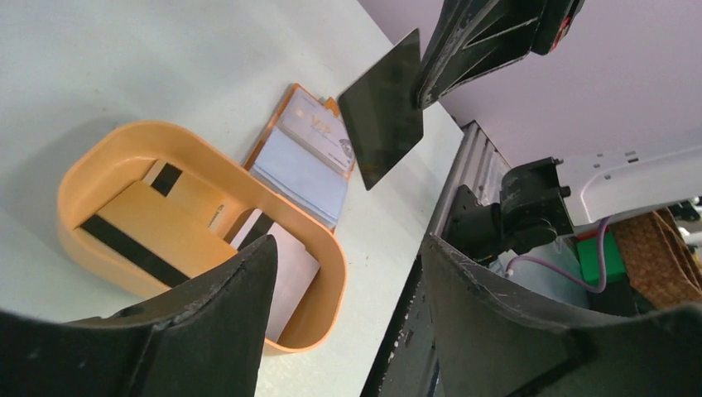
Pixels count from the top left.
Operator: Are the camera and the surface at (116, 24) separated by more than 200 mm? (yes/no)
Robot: yes
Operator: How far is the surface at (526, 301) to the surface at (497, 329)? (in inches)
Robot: roughly 0.4 in
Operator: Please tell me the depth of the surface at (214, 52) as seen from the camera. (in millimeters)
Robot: I'd estimate 346 mm.
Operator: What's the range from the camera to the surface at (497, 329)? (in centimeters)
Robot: Its depth is about 7.2 cm.
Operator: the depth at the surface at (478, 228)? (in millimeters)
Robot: It's about 444 mm away.
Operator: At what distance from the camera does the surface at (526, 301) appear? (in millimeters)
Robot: I'd say 77 mm.
